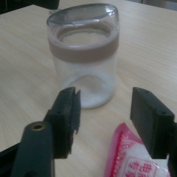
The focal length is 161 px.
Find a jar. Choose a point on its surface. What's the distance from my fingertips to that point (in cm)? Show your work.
Where the fingertips would meet: at (101, 100), depth ~ 11.2 cm
Jar: at (85, 55), depth ~ 15.4 cm
Forward = object depth - fingertip depth = 15.4 - 11.2 = 4.2 cm
Right of the fingertips ~ -1.2 cm
Down from the fingertips ~ -4.0 cm
Distance = sqrt(forward**2 + right**2 + down**2) = sqrt(4.2**2 + (-1.2)**2 + (-4.0)**2) = 5.9 cm
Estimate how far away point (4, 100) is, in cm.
23.3
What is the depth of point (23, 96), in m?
0.235
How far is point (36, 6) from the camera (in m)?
0.519
